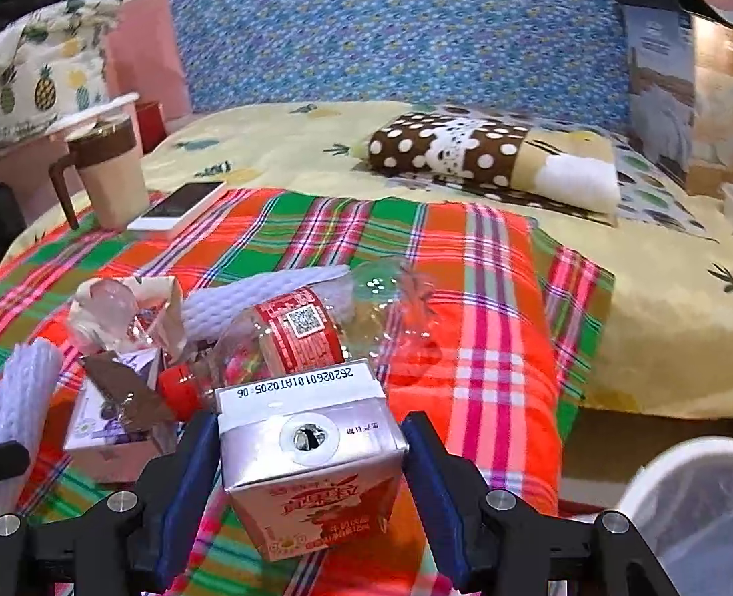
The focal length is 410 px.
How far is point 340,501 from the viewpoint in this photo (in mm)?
107

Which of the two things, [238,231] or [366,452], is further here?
[238,231]

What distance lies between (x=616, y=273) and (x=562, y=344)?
0.18 m

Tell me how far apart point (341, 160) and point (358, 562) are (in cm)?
81.4

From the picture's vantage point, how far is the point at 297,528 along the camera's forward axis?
111 mm

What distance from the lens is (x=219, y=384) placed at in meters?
0.20

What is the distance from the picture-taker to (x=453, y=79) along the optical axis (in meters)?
1.21

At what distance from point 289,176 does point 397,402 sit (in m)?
0.64

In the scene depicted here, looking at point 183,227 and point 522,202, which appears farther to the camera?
point 522,202

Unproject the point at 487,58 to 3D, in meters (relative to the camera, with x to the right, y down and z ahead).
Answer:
(0.421, -0.777, 1.142)

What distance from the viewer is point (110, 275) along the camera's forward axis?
342 mm

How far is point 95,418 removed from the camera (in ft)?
0.56

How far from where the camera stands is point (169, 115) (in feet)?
4.62

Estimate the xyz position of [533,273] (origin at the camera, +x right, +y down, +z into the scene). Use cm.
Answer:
(15.9, -2.4, 36.6)

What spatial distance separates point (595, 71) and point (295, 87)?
1.05 meters

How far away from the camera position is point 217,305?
24.5cm

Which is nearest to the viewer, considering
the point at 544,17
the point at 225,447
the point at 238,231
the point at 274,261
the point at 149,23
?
the point at 225,447

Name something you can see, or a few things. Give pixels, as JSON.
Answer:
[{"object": "clear liner", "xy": [729, 578]}]
